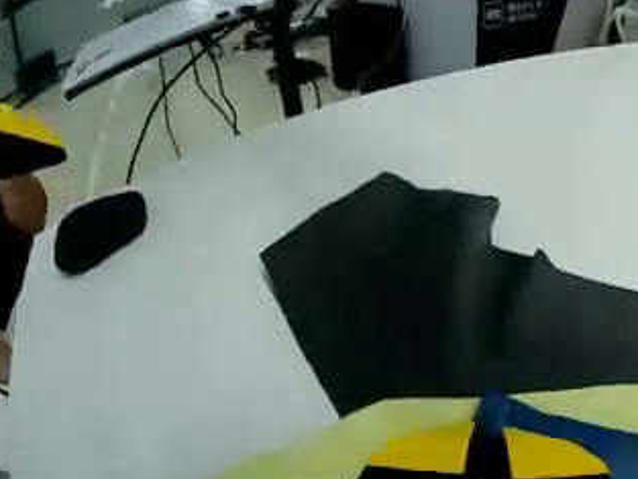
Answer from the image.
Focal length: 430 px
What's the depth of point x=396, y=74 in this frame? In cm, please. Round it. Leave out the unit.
233
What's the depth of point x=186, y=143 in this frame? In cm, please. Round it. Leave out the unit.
256
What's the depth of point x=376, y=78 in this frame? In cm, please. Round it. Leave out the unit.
237
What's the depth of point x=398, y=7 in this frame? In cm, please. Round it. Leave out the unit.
209
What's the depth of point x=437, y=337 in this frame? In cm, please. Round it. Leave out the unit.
20
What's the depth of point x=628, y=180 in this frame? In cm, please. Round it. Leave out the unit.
27
